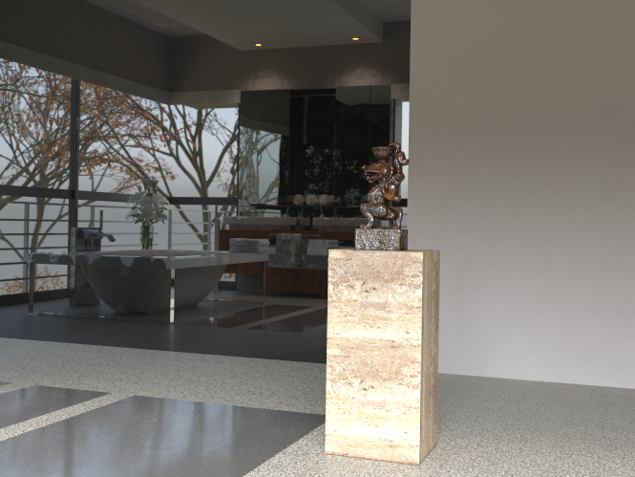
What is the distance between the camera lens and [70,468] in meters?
2.65

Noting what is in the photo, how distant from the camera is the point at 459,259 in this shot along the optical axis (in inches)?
178

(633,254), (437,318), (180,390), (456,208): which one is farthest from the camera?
(456,208)

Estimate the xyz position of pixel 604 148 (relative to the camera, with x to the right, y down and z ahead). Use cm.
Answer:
(144, -45, 428)

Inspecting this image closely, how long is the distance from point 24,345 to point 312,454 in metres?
2.92

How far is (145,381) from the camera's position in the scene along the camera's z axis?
4.12 m

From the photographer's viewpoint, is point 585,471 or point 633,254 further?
point 633,254

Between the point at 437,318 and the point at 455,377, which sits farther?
the point at 455,377

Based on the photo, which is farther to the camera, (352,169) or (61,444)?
(352,169)

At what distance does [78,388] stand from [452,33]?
263cm

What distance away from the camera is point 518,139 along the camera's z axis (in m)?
4.42

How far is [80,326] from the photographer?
17.4 feet

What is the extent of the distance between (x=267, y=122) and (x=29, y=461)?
8.68 feet

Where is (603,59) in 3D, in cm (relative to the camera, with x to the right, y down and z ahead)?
(144, -90, 428)

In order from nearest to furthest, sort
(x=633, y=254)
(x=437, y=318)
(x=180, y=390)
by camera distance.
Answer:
(x=437, y=318), (x=180, y=390), (x=633, y=254)

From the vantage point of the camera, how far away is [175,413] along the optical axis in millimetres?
3456

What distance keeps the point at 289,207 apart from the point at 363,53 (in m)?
0.96

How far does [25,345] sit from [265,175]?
1852mm

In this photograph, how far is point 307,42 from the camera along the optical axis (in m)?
4.80

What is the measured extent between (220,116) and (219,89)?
159mm

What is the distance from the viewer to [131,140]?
5.18m

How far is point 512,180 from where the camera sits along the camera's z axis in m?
4.43

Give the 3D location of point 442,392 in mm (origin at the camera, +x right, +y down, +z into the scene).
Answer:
(590, 726, 4038)
